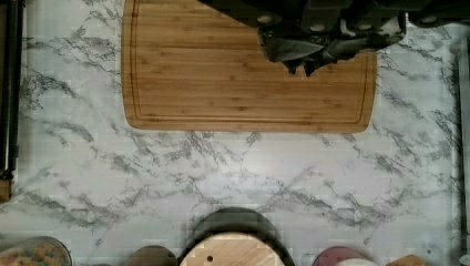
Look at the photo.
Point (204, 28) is 1.7 cm above the work surface.
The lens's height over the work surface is 57.6 cm.
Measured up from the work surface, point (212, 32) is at 1.7 cm.
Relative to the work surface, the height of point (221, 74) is 1.9 cm.
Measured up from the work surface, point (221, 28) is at 1.7 cm.
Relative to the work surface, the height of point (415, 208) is 0.0 cm.
